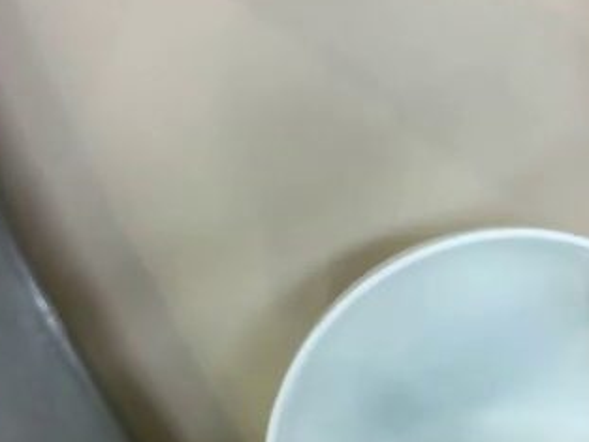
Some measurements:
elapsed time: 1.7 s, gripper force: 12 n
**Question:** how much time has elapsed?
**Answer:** 1.7 s

**Question:** Checking: how far is the surface at (72, 158) from my camera right now? (in cm) Answer in a sentence.
**Answer:** In camera coordinates, the surface at (72, 158) has a depth of 18.8 centimetres.

**Question:** dist the surface at (239, 196) to the bowl @ (492, 439)? (in cm) Answer in a sentence.
**Answer:** Measured in 3D, the distance from the surface at (239, 196) to the bowl @ (492, 439) is 10.1 centimetres.

**Question:** Find the depth of the bowl @ (492, 439). (in cm) Answer in a sentence.
**Answer:** From the look of it, the bowl @ (492, 439) is 18.7 centimetres from the camera.

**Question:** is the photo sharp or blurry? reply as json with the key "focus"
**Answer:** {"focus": "blurry"}

**Question:** the depth at the surface at (74, 76)? (in cm) Answer in a sentence.
**Answer:** The distance from the camera to the surface at (74, 76) is 18.6 centimetres.

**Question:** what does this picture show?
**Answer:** a pale, round, bowl-like object with a white rim on a beige surface, with something grey at the left edge.

